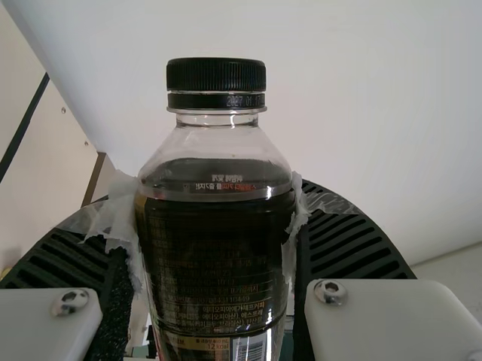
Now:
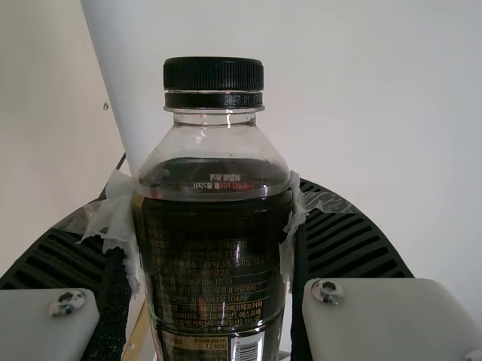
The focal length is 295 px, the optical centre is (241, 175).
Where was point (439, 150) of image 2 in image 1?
[418, 11]
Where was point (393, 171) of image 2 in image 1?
[365, 50]
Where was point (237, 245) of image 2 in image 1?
moved
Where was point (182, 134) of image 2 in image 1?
moved
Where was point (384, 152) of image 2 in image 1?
[352, 23]
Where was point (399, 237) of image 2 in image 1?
[377, 135]
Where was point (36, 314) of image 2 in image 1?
on the gripper
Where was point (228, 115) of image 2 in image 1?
moved
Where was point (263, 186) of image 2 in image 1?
moved
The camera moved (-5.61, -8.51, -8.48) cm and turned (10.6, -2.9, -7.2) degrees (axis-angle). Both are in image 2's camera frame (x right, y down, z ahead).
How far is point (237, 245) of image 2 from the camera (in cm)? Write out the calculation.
Same point in image 1: it moved, so can't triangulate
Depth ≈ 9.4 cm
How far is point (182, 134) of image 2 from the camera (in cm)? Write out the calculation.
Same point in image 1: it moved, so can't triangulate
Depth ≈ 10.6 cm
